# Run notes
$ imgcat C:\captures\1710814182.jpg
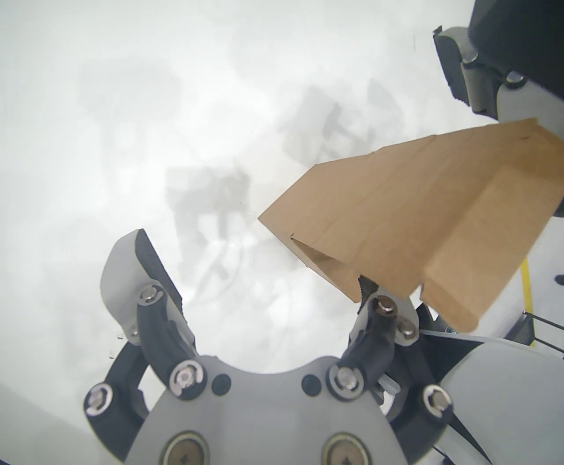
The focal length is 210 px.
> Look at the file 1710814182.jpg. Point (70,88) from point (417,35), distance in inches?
13 inches
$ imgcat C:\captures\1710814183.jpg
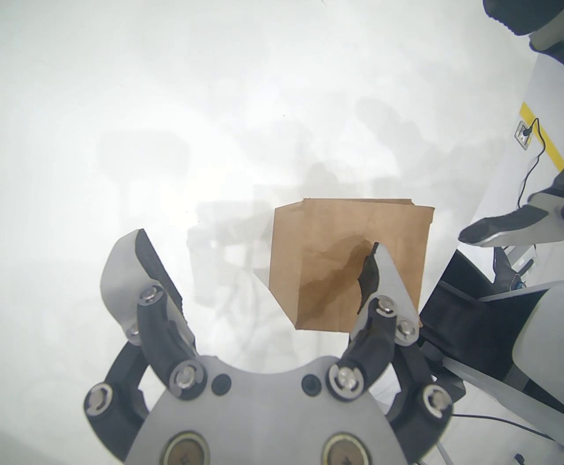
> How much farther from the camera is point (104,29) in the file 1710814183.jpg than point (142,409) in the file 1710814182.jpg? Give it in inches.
4 inches
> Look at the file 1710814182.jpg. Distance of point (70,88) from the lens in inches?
5 inches
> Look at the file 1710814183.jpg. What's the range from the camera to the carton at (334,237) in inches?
5 inches
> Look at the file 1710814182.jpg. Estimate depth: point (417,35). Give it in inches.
8 inches
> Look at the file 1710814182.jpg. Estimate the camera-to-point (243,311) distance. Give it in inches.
9 inches
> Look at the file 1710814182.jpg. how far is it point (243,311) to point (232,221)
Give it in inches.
4 inches
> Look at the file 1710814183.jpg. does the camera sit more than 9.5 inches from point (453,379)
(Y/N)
Y
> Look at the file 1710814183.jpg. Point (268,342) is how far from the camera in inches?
8 inches
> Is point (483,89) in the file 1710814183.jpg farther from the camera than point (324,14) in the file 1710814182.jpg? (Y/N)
Y
